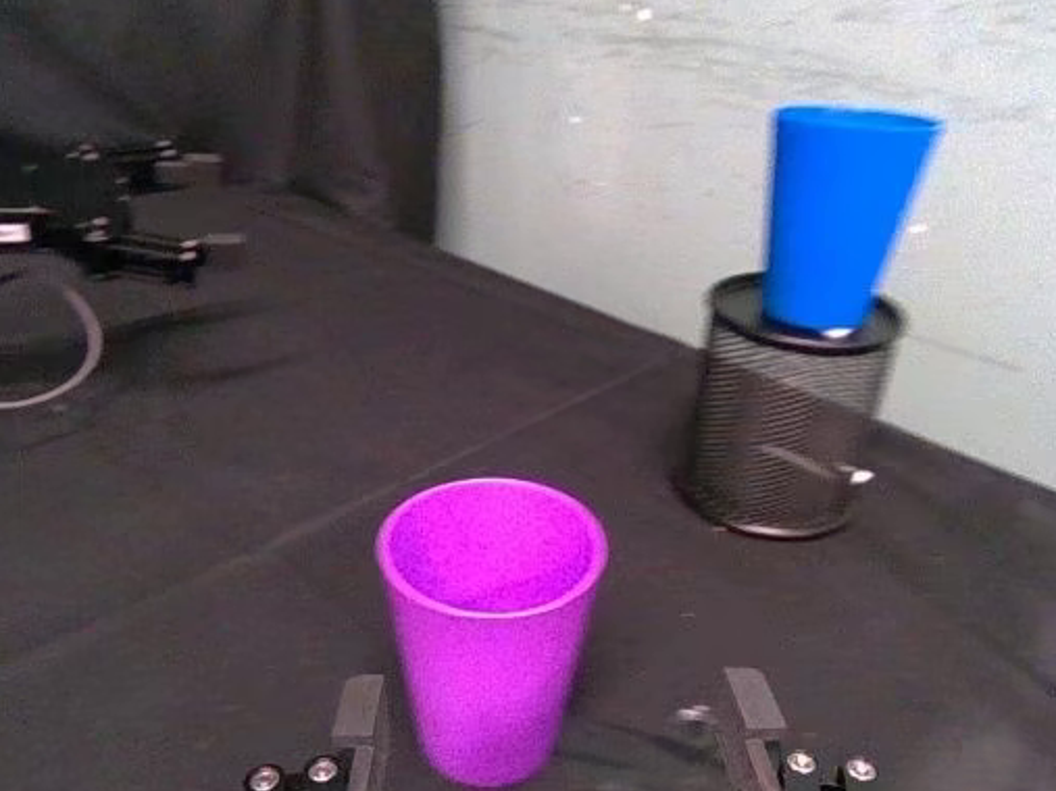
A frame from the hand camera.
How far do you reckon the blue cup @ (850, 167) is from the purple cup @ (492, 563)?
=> 19.5 cm.
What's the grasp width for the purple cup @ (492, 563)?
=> 5.5 cm.
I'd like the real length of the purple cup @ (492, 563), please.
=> 9.3 cm.
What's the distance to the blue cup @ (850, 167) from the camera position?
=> 30.0 cm.
